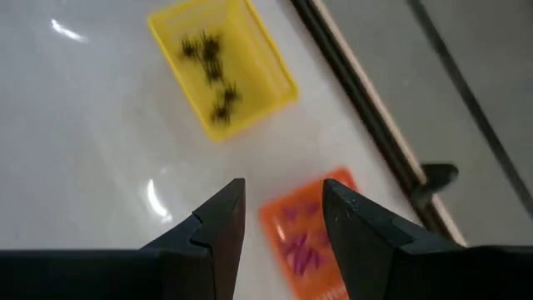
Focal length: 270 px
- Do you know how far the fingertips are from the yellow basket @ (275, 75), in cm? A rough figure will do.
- About 25 centimeters from the yellow basket @ (275, 75).
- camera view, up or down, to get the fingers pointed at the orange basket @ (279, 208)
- That's a move down.
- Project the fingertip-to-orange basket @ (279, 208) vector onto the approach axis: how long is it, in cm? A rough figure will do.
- Around 19 centimeters forward.
